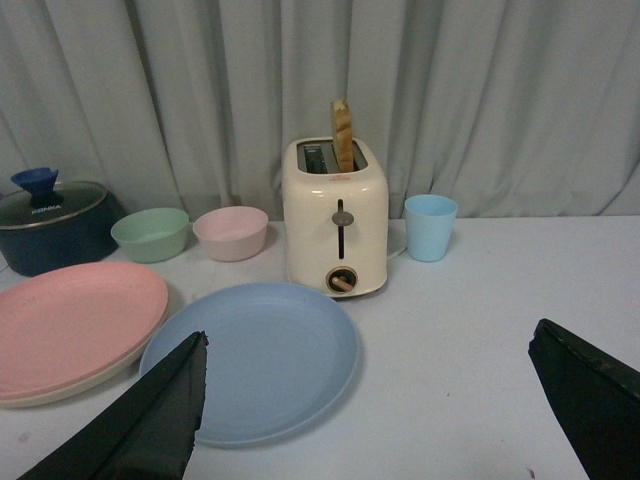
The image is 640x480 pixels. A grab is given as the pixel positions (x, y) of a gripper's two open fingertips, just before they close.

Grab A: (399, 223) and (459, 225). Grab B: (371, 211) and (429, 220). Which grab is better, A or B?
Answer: A

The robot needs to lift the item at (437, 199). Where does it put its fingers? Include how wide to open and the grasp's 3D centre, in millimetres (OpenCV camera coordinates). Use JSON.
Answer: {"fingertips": [[397, 217], [459, 225]], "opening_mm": 90, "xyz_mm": [159, -34, 588]}

